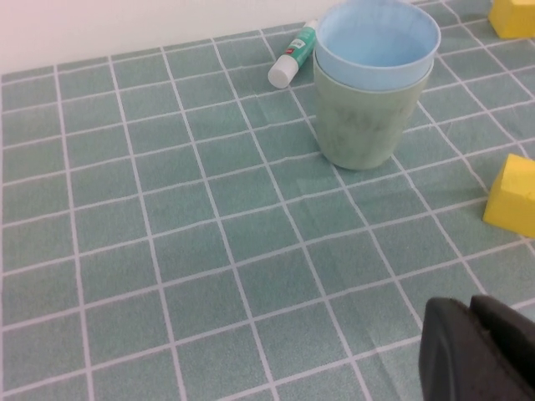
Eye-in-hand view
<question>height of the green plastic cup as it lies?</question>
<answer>Approximately 3.2 in.</answer>
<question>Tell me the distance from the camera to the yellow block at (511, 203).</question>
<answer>Approximately 13.2 in.</answer>
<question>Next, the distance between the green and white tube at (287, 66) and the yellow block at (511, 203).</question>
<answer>Approximately 8.6 in.</answer>
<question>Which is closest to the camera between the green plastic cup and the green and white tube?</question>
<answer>The green plastic cup.</answer>
